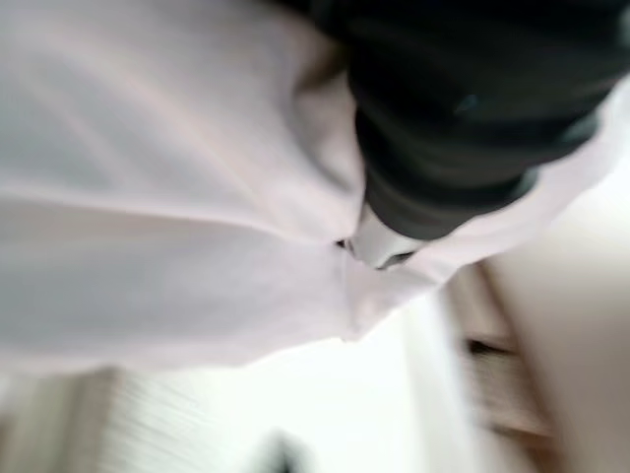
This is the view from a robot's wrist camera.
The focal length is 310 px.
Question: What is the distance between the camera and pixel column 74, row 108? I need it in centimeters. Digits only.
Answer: 7.1

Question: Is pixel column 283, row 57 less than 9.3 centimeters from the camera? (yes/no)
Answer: yes

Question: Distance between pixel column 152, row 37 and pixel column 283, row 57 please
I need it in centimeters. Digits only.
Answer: 2.9

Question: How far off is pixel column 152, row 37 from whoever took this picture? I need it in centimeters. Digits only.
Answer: 6.8

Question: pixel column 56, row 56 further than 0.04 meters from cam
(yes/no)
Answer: yes

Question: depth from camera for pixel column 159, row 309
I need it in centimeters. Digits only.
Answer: 10.1

